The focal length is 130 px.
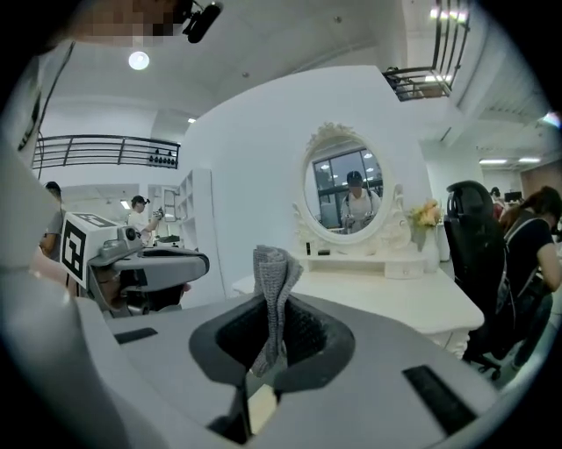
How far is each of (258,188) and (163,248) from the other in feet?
3.246

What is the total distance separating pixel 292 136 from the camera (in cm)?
83.2

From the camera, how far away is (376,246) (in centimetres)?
57.4

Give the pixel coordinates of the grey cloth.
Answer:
[273, 267]

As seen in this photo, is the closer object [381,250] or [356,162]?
[381,250]

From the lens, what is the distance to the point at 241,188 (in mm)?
1225

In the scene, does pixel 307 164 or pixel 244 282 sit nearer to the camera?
pixel 244 282

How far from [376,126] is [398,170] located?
0.272m

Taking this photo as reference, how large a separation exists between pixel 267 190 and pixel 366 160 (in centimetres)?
70.7

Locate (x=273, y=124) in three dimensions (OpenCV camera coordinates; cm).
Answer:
(-4.5, -83.5, 93.0)

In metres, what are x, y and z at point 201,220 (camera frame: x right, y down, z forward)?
(-0.956, -0.075, 1.500)

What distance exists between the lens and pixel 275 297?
0.094 meters

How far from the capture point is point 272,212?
3.270 ft

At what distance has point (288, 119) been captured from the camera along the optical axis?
84.1 centimetres

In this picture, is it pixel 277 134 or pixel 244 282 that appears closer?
pixel 244 282

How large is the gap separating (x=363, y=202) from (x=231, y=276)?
145.5cm

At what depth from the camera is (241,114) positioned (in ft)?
3.869

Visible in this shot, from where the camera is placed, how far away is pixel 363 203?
63.7 centimetres
